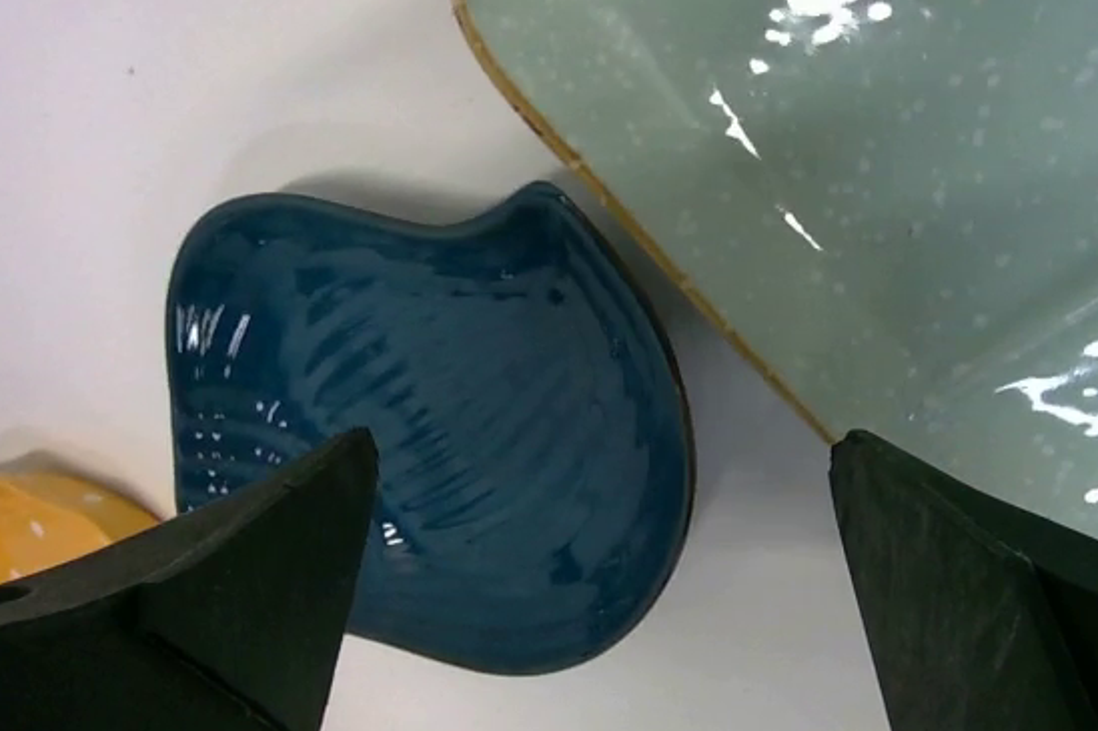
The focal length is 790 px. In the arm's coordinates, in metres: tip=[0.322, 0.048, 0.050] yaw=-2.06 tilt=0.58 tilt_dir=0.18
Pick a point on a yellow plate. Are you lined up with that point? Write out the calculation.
Yellow plate: at (13, 531)
Going straight down, the gripper lands at: (663, 367)
Error right in the image ~ -0.316 m
Error up in the image ~ -0.147 m
Image right, in the arm's axes = (cos(yaw), sin(yaw)) = (cos(-2.06), sin(-2.06)) = (-0.470, -0.883)
Image up, in the arm's axes = (-sin(yaw), cos(yaw)) = (0.883, -0.470)
Move = error right * image right + error up * image up = -0.316 * (-0.470, -0.883) + (-0.147) * (0.883, -0.470) = (0.019, 0.348) m
Target = tip + move = (0.322, 0.048) + (0.019, 0.348) = (0.341, 0.396) m
Length of the move = sqrt(0.019**2 + 0.348**2) = 0.349 m
Lined up (within 0.02 m)? 0.349 >= 0.02, so no
